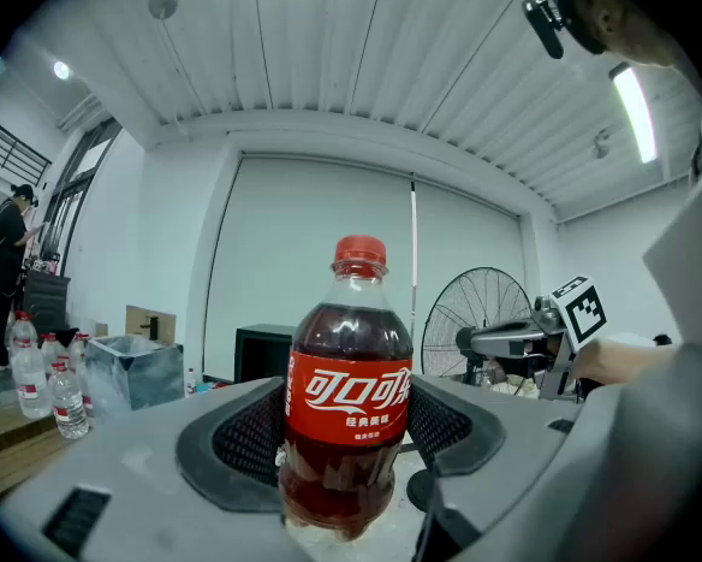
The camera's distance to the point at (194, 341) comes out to 1.03 m.
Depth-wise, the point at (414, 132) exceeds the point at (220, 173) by 0.33 m.
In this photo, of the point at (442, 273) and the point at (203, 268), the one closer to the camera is the point at (203, 268).
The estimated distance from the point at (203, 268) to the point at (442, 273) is 2.03 m.
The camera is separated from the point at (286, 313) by 1.30 m.
